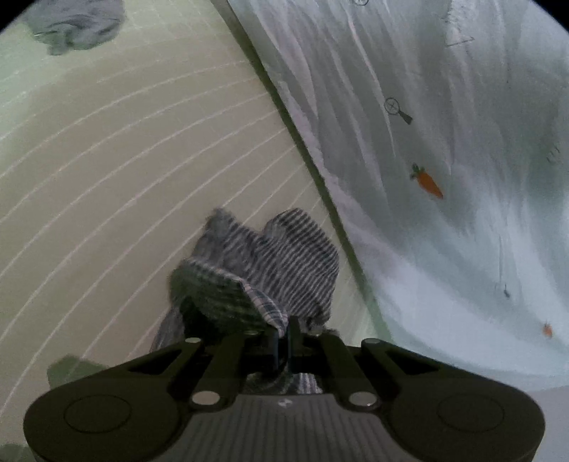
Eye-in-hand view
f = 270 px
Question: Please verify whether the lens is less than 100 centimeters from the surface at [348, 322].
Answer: yes

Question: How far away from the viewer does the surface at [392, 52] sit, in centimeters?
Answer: The depth is 27.4 centimeters.

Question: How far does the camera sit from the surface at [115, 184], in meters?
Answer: Looks like 0.251 meters.

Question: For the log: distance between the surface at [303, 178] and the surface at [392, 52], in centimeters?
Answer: Straight line: 30.6 centimeters.

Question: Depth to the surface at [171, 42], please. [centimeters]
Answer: Around 29.3 centimeters.

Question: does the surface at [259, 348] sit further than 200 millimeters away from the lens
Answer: no

